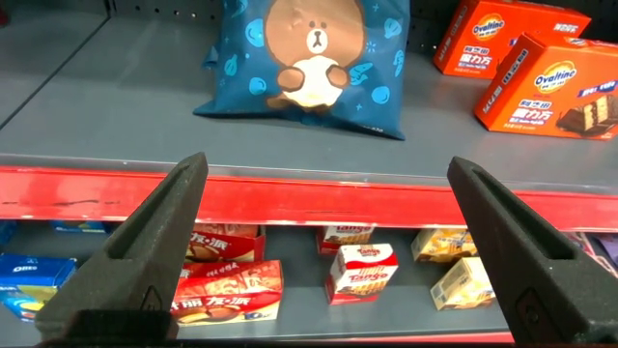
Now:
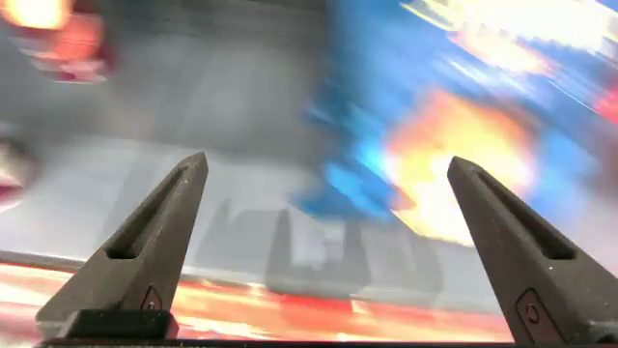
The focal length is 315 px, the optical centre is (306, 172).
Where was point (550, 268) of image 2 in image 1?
on the gripper
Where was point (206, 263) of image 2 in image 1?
[96, 152]
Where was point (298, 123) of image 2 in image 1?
[200, 64]
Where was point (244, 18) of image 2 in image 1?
out of view
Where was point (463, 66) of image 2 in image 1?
out of view
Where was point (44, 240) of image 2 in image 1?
out of view
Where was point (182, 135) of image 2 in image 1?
[77, 68]
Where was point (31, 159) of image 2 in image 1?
out of view
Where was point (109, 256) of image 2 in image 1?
on the gripper
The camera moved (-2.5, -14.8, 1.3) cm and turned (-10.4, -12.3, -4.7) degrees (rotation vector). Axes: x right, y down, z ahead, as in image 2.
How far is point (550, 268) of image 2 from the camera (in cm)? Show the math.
Same point in image 1: it moves with the camera, so can't triangulate
Depth by eye ≈ 7.3 cm
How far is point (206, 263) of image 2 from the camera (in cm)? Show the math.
Same point in image 1: (96, 152)
Lens distortion: small
With the camera's turn undone = (96, 152) rotated by (10.4, 12.3, 4.7) degrees = (182, 85)
Disparity in y = 85 - 263 = -178 px
Pixels from centre = 85 - 172 = -87 px
Depth = (focal length * move down - pixels from centre * move ahead) / disparity = (315 * (-14.8) - (-87) * 1.3) / (-178) = (-4662 - (-113.1)) / (-178) = -4548.9 / (-178) = 25.6 cm
